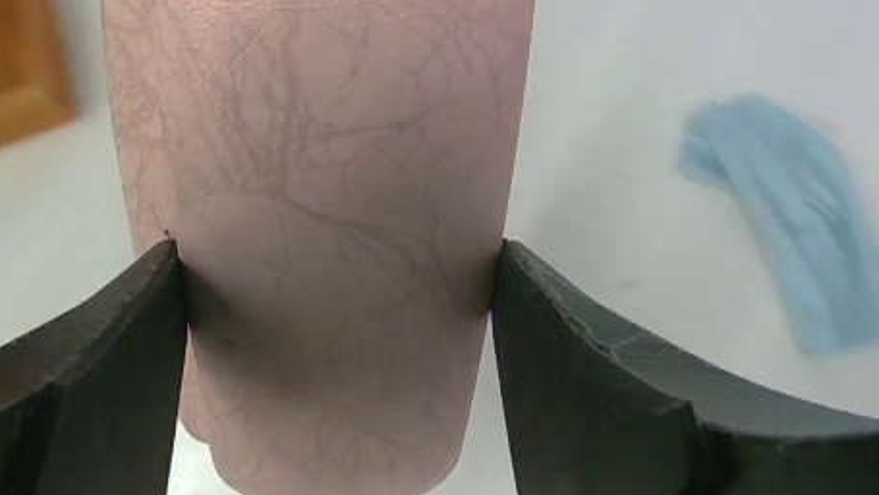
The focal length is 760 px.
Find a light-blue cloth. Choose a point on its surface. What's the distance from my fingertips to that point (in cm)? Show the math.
Where the fingertips would meet: pixel (344, 256), depth ≈ 14.9 cm
Light-blue cloth: pixel (746, 147), depth ≈ 38.6 cm
Ahead = object depth - fingertip depth = 38.6 - 14.9 = 23.7 cm
Right of the fingertips ≈ 20.4 cm
Down from the fingertips ≈ -2.9 cm
Straight-line distance = √(ahead² + right² + down²) = √(23.7² + 20.4² + (-2.9)²) = 31.4 cm
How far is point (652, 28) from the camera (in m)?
0.421
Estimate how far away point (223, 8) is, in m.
0.110
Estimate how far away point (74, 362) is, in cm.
8.7
